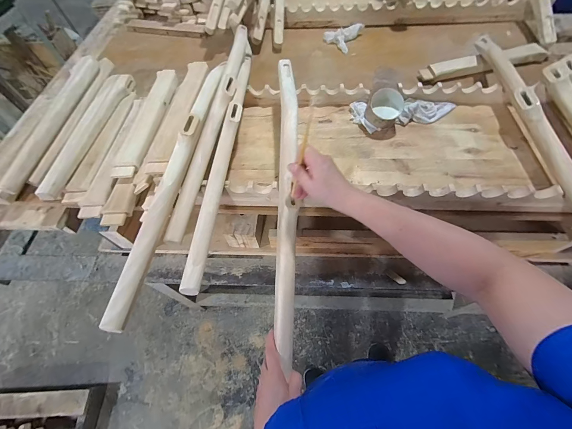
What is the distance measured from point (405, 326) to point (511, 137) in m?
0.979

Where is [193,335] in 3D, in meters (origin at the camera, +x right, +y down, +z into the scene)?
(-0.468, 0.617, 1.328)

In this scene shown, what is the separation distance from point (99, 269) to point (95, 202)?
0.795ft

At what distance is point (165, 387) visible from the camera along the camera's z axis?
1.203m

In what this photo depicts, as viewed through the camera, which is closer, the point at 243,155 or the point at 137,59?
the point at 243,155

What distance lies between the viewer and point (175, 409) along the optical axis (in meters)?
1.154

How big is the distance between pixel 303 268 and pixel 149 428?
108.7cm

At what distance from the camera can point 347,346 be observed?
49.58 inches

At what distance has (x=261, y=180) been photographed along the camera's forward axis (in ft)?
1.990

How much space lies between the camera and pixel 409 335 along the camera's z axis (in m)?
1.259

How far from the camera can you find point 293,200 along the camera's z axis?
484mm

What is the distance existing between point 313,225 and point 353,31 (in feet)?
2.330

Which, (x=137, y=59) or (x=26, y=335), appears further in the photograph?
(x=26, y=335)

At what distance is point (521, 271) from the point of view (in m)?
0.284

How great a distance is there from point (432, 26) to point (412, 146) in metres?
0.637

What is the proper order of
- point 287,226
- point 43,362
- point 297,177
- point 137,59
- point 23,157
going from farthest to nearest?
point 43,362 > point 137,59 > point 23,157 > point 287,226 > point 297,177

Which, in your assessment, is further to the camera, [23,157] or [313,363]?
[313,363]

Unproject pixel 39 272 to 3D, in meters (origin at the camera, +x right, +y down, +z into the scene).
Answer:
(-0.698, 0.163, 0.741)

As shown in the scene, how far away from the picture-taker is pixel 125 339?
4.299ft

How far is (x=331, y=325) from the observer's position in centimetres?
130.7

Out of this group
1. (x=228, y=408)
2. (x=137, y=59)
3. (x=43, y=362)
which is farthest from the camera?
(x=43, y=362)

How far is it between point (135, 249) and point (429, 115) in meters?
0.731

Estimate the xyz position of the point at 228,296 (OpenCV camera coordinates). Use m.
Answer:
(-0.280, 0.396, 1.264)
